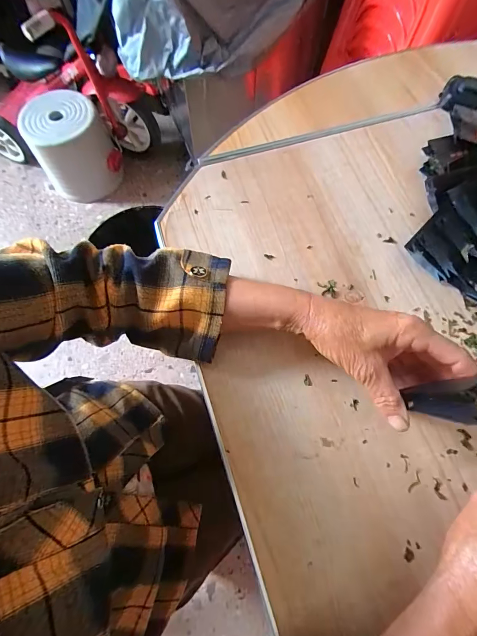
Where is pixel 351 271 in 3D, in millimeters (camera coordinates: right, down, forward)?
(124, -51, 364)

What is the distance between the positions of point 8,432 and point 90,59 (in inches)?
49.79

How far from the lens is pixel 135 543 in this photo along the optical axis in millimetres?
361

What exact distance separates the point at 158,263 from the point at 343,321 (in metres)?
0.165

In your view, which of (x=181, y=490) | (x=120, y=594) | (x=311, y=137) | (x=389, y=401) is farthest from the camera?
(x=181, y=490)

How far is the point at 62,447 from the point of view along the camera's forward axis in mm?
260

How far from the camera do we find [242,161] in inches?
16.36

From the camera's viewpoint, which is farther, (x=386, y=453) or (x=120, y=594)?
(x=120, y=594)

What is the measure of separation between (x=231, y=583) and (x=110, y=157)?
1.478 m

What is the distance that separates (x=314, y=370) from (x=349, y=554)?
0.152m

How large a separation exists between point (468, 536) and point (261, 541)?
150 millimetres

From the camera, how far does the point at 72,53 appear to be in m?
1.072

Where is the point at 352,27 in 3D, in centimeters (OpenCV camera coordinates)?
(29.9, -76.1, 86.5)

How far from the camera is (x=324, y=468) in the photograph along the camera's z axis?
290 millimetres

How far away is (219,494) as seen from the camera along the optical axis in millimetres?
536

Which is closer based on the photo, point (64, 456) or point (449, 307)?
point (64, 456)

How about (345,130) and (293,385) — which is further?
(345,130)

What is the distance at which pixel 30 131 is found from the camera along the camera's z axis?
111.6 centimetres

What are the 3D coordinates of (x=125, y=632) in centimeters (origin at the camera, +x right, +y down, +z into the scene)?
(-12.1, 33.5, 35.2)

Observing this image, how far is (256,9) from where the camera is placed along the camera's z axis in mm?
831

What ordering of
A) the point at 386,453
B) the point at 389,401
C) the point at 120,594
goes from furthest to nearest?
the point at 120,594, the point at 386,453, the point at 389,401

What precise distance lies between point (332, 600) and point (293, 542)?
46 mm

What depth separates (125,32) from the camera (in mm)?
851
